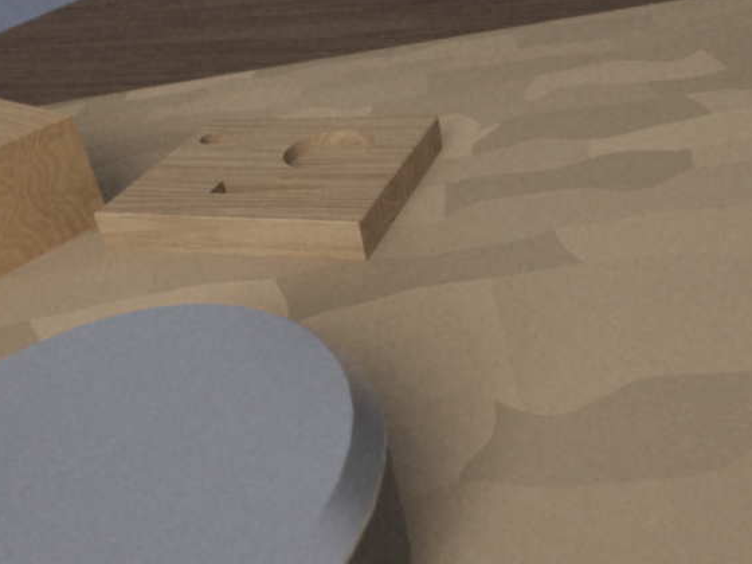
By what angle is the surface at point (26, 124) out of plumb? ~90°
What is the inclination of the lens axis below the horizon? ~32°
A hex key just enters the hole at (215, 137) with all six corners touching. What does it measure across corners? ~1.2 cm
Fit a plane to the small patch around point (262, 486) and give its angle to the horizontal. ~0°
